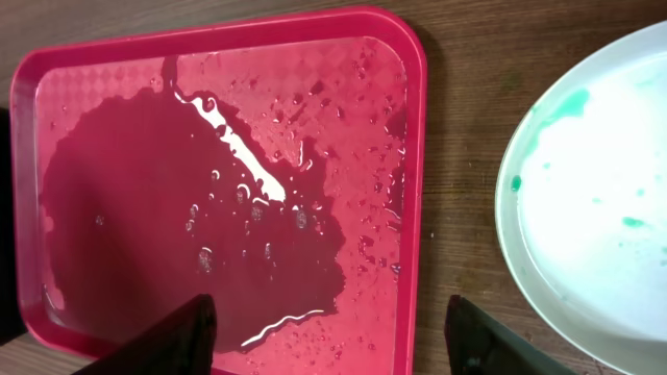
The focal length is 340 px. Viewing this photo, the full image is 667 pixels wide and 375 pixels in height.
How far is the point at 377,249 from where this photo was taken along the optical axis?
0.786 ft

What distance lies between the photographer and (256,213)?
0.27 m

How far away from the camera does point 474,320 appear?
0.08 m

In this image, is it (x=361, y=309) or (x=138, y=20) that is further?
(x=138, y=20)

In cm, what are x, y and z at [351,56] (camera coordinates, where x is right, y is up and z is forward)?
(1.5, 9.2, 23.9)

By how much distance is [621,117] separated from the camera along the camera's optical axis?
190 millimetres

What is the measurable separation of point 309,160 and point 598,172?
0.18 meters

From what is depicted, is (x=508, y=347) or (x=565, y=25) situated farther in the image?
(x=565, y=25)

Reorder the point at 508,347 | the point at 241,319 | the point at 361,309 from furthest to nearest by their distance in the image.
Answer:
1. the point at 241,319
2. the point at 361,309
3. the point at 508,347

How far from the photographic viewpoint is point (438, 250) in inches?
9.00

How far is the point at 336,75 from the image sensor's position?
0.799 ft

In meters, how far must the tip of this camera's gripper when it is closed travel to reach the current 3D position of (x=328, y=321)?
0.17

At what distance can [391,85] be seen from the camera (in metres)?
0.23

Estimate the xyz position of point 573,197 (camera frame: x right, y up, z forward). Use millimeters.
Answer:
(145, -7, 200)

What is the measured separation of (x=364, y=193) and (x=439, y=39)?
115 mm

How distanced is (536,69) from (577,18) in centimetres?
3.5

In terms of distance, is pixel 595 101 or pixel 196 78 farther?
pixel 196 78

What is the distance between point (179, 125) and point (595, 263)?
0.32 meters

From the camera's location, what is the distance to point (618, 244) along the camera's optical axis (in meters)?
0.19

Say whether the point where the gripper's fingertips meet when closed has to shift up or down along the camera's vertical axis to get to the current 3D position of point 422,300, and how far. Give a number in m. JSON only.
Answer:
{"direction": "down", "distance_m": 0.044}

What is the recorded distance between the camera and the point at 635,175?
19.0 cm

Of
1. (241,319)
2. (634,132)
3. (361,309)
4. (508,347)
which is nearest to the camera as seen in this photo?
(508,347)

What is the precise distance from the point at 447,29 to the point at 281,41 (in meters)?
0.12

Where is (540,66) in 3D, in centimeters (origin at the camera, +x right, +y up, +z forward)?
(12.9, 7.4, 20.6)

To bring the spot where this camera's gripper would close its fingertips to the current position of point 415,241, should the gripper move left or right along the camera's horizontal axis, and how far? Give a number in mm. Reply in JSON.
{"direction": "right", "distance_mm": 56}

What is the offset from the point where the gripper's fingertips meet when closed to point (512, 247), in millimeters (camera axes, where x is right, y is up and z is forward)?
(109, -2, 106)

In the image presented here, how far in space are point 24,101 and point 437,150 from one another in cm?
40.7
